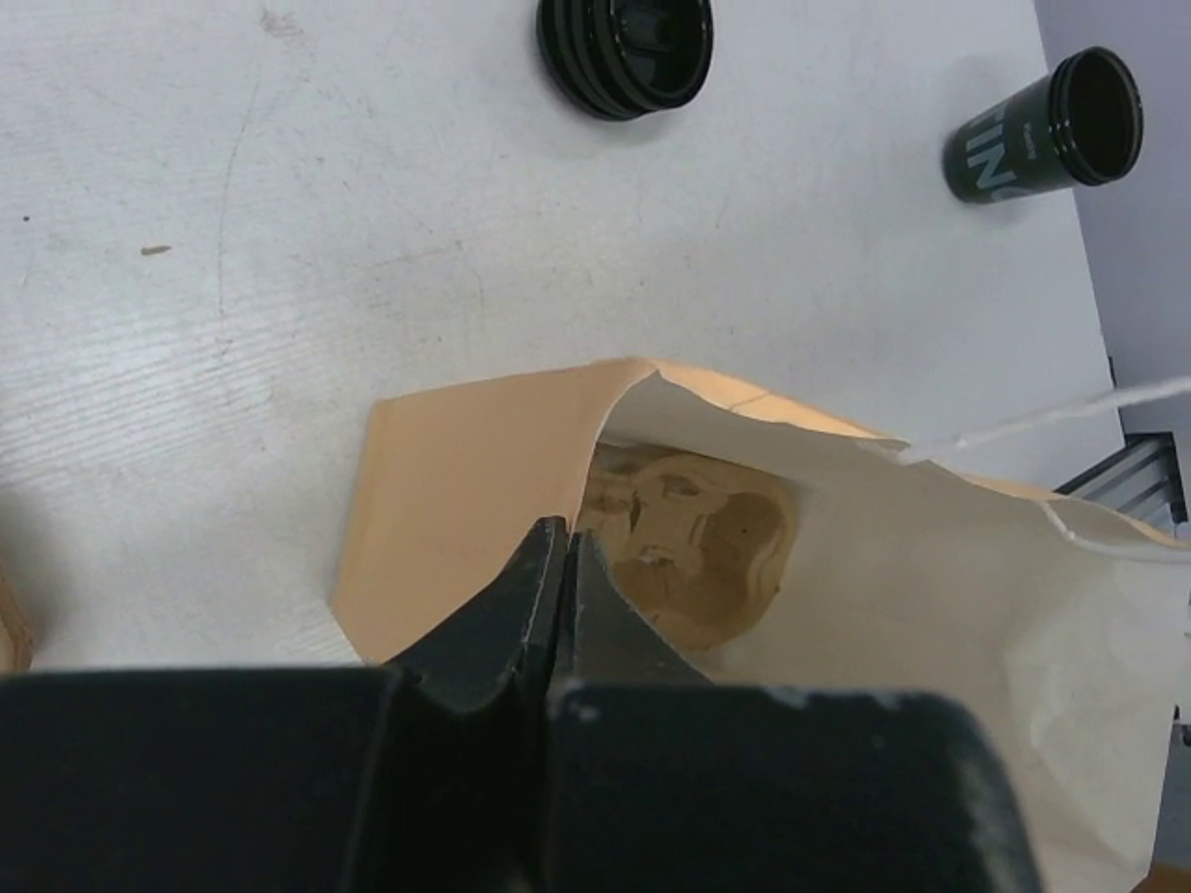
What distance separates the black lid at (626, 60) from the camera? Use inches. Round it. Number only.
15

What distance separates the black cup at (1069, 131) from the camera? Use inches. Round it. Number only.
19

Edge to edge, how wide is the black cup at (1069, 131)? Use inches. Round it. Number only.
3

